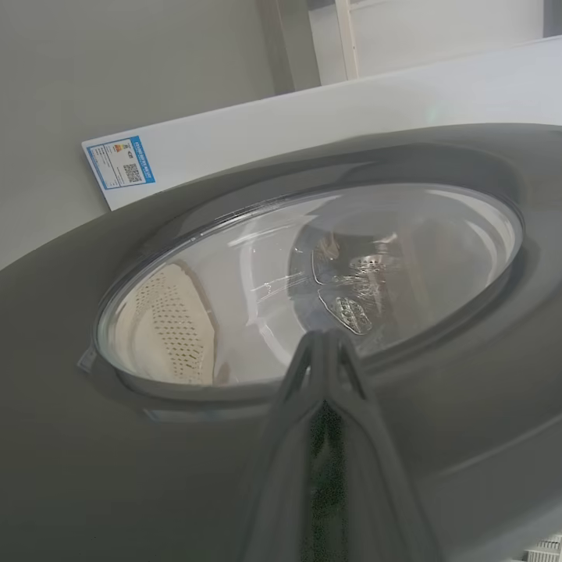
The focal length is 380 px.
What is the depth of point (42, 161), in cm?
50.5
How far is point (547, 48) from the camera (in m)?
0.333
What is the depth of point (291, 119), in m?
0.449
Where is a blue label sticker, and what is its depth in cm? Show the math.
Position in the image: (121, 162)
Endpoints: (114, 140), (125, 187)
Span in the image = √((125 − 114)² + (187 − 140)²) = 48 px
Actual span ≈ 6.9 cm
Depth = focal length × actual span ÷ span in the image = 380 × 6.9 ÷ 48 = 54.6 cm
